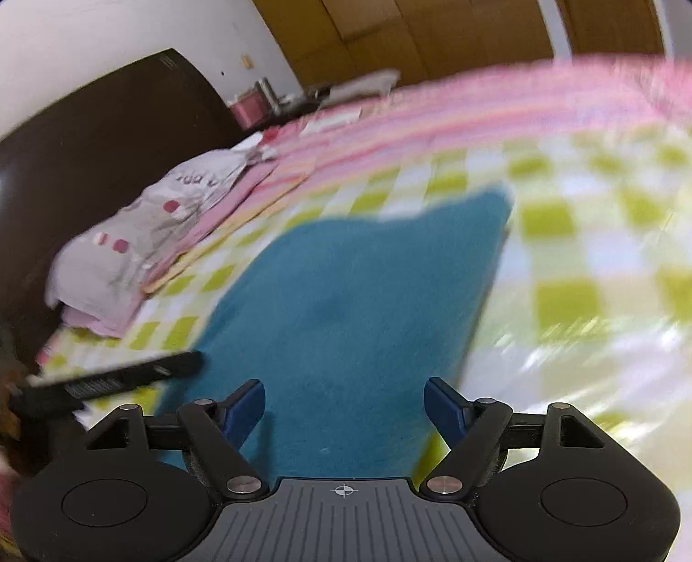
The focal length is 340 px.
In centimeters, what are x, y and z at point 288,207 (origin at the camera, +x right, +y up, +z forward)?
(-10.5, 13.4, 61.0)

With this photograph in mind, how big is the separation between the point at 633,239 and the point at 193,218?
2.622 feet

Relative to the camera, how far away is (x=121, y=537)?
34 millimetres

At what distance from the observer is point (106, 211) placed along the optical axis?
853 mm

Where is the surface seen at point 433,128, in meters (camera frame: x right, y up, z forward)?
(0.177, 0.313, 0.634)

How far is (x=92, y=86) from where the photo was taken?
813 millimetres

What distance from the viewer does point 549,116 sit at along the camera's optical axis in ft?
1.589

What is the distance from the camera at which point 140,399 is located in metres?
0.352

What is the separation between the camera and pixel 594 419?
0.151 m

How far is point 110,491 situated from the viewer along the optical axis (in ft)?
0.142

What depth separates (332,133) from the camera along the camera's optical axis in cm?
95.6

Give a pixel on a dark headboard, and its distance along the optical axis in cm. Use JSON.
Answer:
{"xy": [92, 160], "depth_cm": 82.2}

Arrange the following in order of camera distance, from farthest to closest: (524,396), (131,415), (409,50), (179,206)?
(409,50) > (179,206) > (524,396) > (131,415)

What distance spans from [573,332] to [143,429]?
246 millimetres

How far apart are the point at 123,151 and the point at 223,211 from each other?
56.1cm

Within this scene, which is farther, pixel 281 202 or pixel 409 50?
pixel 409 50

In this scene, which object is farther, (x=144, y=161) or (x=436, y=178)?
(x=144, y=161)
